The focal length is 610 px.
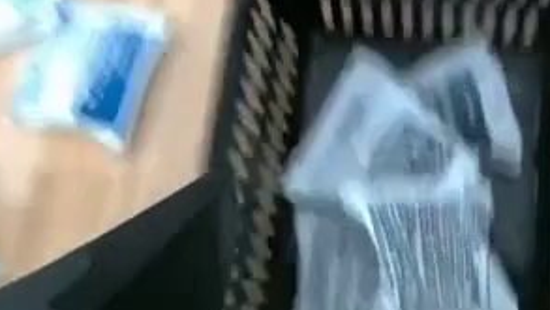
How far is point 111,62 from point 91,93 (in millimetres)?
13

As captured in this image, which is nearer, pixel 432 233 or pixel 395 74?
pixel 432 233

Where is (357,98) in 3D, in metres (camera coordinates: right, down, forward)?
(0.028, -0.019, 0.200)

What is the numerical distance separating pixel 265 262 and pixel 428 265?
52 millimetres

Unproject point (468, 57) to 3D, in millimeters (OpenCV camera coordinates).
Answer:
(67, -34, 202)

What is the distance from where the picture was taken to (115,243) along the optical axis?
0.080m

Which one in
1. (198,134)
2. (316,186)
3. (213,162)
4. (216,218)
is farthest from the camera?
(198,134)

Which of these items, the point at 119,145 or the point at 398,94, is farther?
the point at 119,145

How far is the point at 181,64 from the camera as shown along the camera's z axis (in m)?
0.228

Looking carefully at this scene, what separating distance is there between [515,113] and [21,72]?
7.09 inches

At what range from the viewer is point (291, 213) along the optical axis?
7.96 inches

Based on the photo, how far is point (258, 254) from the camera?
0.190 meters

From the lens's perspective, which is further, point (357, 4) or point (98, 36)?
point (98, 36)

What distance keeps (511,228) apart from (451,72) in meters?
0.055

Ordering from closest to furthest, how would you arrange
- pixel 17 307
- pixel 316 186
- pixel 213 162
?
pixel 17 307 < pixel 213 162 < pixel 316 186

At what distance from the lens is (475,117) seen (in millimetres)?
197

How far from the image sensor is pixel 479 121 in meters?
0.197

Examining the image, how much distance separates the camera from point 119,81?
227 millimetres

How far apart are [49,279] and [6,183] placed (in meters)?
0.173

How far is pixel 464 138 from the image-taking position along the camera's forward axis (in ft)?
0.653

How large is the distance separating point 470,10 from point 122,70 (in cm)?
12.6

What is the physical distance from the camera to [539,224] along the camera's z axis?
0.190 metres

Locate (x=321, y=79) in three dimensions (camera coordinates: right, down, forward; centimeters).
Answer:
(1.7, -2.7, 21.3)
